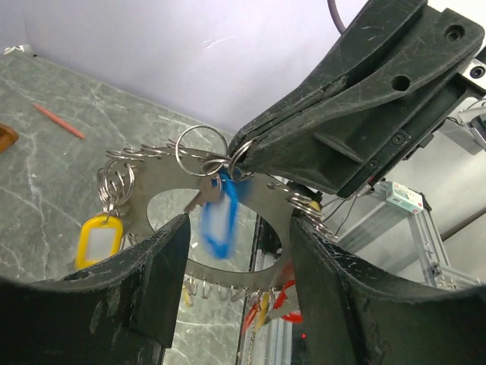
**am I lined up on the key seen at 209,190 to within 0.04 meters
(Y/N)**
Y

